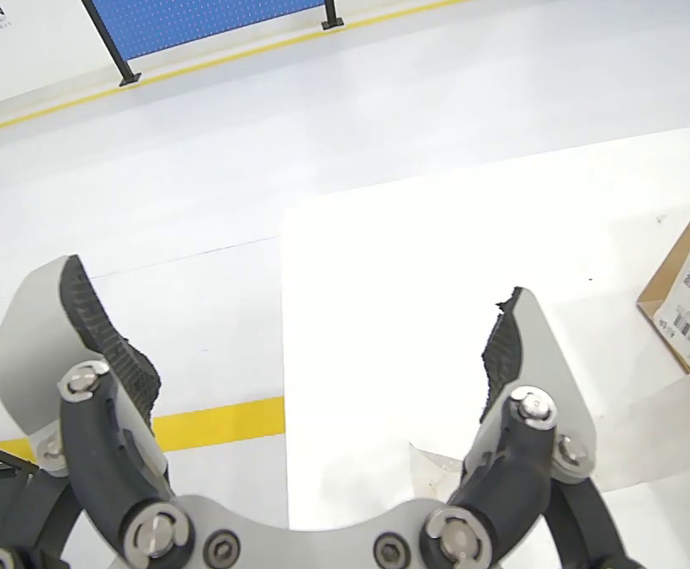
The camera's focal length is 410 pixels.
(1) Taking depth into account, what's the distance between the spot at pixel (x=456, y=213) and the spot at pixel (x=299, y=0)? Give it in centimetres. Just the number.
Solution: 260.4
(2) Taking depth into account, what's the distance between the spot at pixel (x=325, y=313) and the spot at pixel (x=391, y=300)? Give it in centimetres. Just the number.
Solution: 6.5
(3) Taking depth into account, what's the distance between the spot at pixel (x=361, y=501) and the spot at pixel (x=364, y=41)? Give it in centimetres. Just the number.
Solution: 254.3
(4) Find the distance between the spot at pixel (x=391, y=300) and the camera. Give it in centimetres. Just the number.
Solution: 39.6
(5) What is the depth value of the spot at pixel (x=325, y=313)? Give it in centimetres. Just the number.
Solution: 39.6
(6) What is the distance between the camera and the spot at pixel (x=364, y=41)? Give it in centimetres. Just the number.
Solution: 229.2
(7) Camera-to-spot at pixel (x=361, y=501) range? Give it in centimetres. Just the number.
Solution: 29.0
(8) Which object, the spot at pixel (x=299, y=0) or the spot at pixel (x=363, y=356), has more distance to the camera?
Solution: spot at pixel (x=299, y=0)
